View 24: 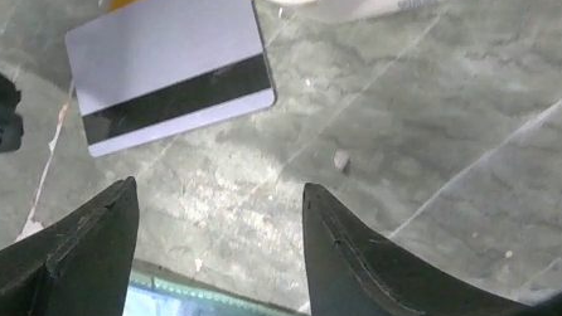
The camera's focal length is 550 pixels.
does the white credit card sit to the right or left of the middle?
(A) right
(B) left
B

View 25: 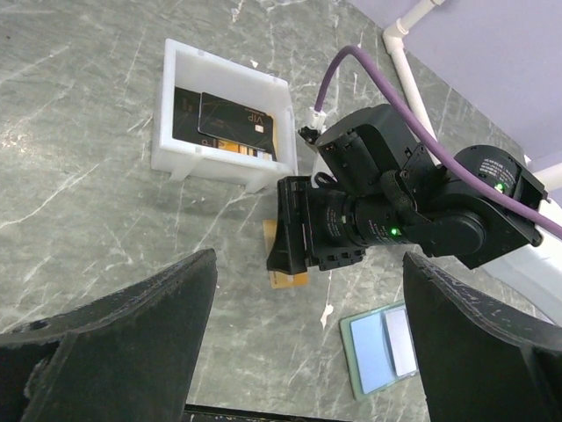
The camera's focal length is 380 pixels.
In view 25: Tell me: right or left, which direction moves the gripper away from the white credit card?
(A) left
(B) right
A

